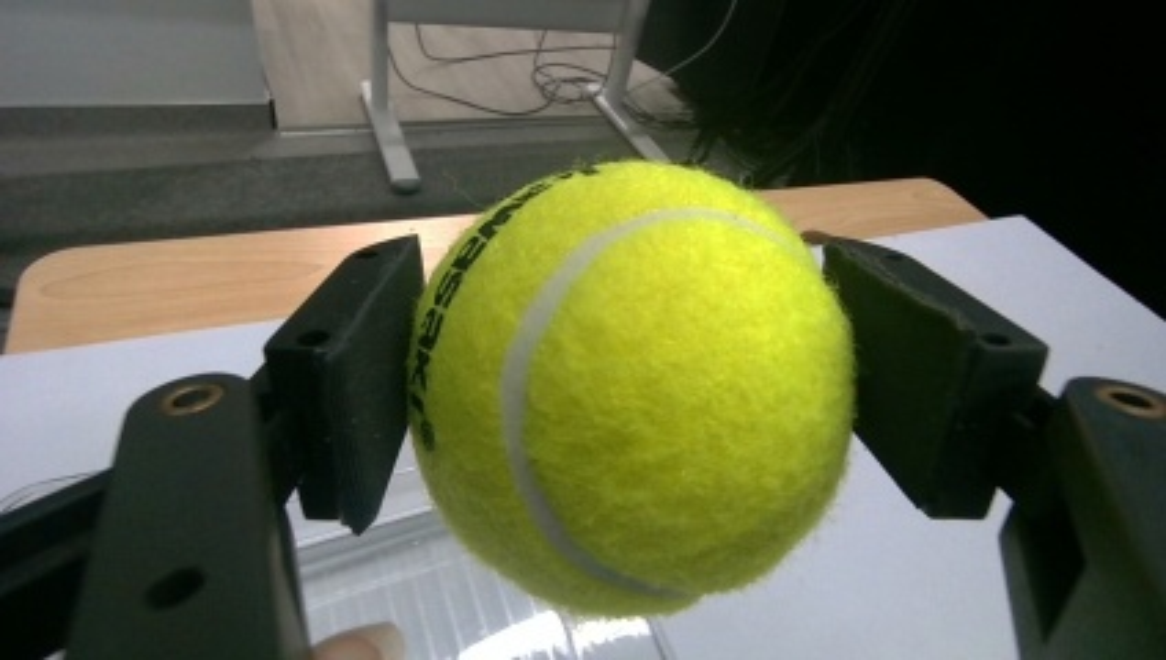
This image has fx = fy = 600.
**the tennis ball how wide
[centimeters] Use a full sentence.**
The width across the tennis ball works out to 5.5 cm.

